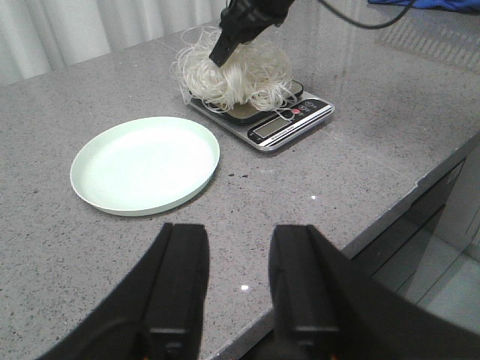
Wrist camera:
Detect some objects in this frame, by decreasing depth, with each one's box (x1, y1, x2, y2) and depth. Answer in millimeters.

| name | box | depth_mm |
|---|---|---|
| white string bundle | [172, 28, 295, 112] | 504 |
| digital kitchen scale | [190, 82, 334, 152] | 492 |
| light green plate | [70, 116, 220, 216] | 474 |

